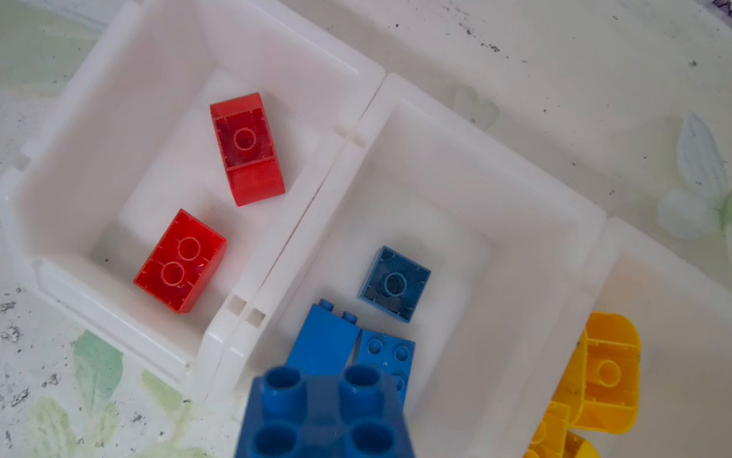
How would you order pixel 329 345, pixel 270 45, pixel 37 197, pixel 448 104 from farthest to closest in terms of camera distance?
1. pixel 448 104
2. pixel 329 345
3. pixel 270 45
4. pixel 37 197

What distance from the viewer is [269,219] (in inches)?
9.65

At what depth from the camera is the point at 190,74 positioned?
23.4 cm

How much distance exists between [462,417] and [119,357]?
0.654 ft

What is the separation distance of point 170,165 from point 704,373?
33.4 centimetres

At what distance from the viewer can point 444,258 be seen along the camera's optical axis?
25.8cm

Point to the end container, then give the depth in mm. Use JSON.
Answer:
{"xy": [91, 133], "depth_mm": 178}

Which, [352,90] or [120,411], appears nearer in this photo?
[352,90]

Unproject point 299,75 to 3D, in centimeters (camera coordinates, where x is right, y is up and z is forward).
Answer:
(-3.7, 7.6, 21.1)

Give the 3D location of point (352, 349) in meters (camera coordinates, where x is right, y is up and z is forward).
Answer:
(-0.009, -0.068, 0.230)

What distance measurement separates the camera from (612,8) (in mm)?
313

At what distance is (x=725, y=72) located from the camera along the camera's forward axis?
31.8 centimetres

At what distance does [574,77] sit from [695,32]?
9.9cm

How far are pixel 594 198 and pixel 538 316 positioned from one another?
0.141 m

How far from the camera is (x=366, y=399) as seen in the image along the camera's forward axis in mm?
73

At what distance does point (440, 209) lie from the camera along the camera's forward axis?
0.262 meters

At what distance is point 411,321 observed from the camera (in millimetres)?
249

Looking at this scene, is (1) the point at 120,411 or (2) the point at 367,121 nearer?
(2) the point at 367,121
